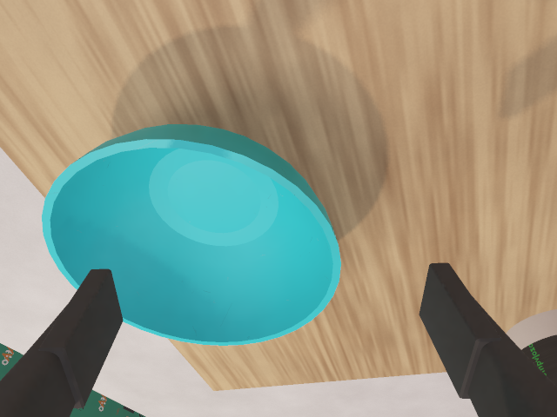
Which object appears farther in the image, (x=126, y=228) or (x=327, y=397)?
(x=327, y=397)

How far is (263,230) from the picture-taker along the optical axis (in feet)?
0.649

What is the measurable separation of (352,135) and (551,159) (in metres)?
0.083

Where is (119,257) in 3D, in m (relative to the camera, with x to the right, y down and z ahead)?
(-0.075, 0.023, 0.188)

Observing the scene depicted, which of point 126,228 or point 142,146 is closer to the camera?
point 142,146

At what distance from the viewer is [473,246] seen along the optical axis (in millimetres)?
201

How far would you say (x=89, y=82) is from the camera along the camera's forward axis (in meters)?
0.159

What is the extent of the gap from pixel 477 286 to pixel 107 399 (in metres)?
0.615

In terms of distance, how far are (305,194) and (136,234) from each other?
101 millimetres

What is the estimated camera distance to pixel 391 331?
25.4cm

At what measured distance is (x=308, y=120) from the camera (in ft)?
0.533

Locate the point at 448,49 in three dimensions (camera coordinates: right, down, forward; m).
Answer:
(0.060, -0.056, 0.141)

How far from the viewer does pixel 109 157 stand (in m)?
0.150

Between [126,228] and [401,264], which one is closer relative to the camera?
[126,228]

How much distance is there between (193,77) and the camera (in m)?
0.154

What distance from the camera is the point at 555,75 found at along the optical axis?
0.144 metres

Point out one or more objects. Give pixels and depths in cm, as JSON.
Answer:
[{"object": "bowl", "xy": [196, 234], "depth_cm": 20.4}]
